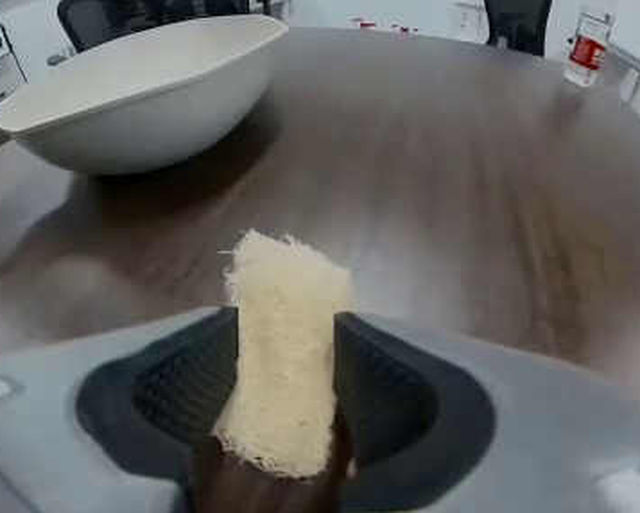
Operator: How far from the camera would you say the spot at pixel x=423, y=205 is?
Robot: 194 mm
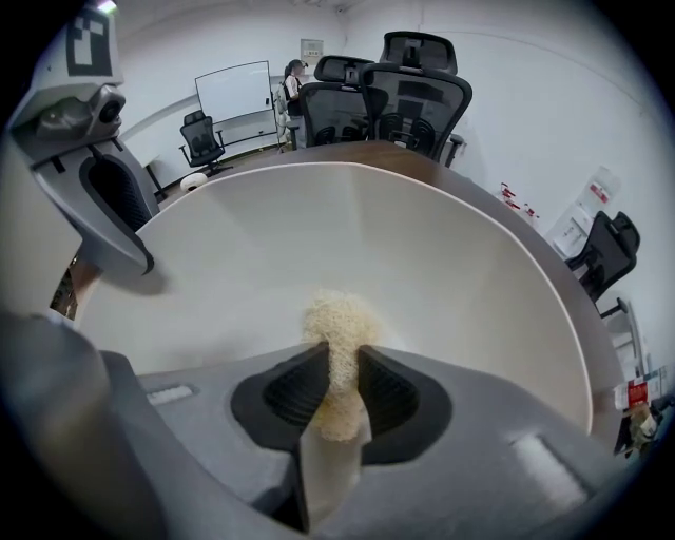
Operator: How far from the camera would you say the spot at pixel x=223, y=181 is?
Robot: 100 mm
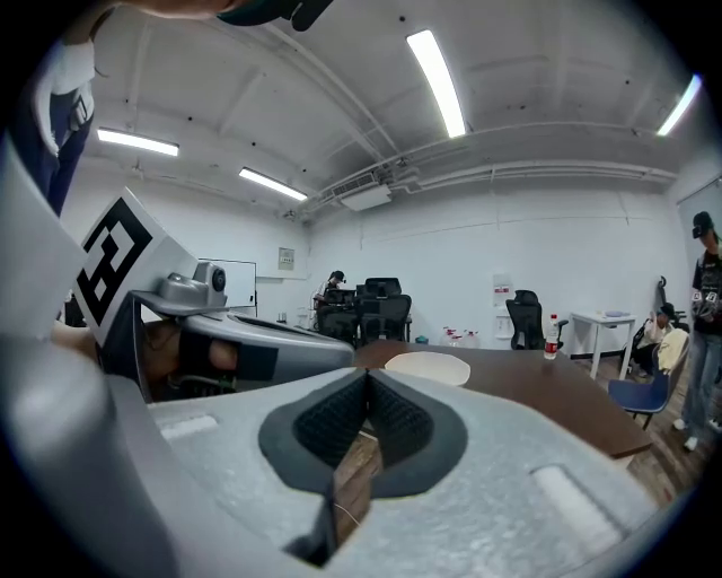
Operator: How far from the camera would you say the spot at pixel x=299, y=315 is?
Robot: 4465 mm
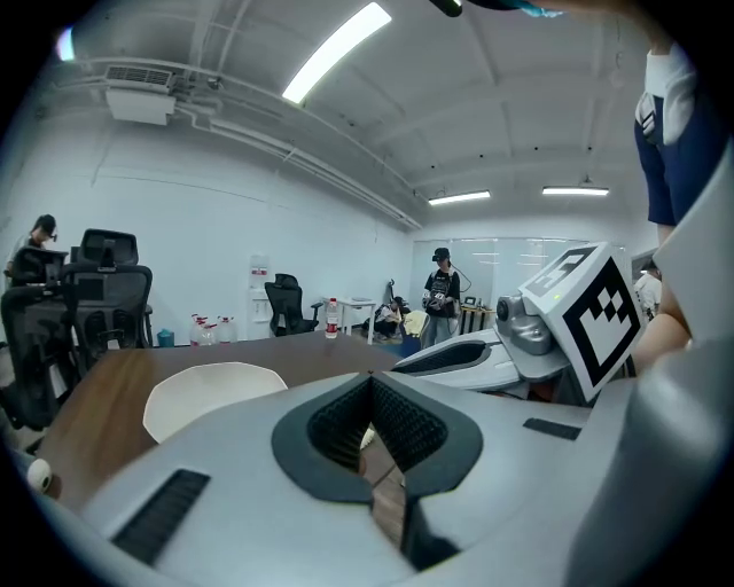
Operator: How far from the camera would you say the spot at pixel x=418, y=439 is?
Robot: 63 mm
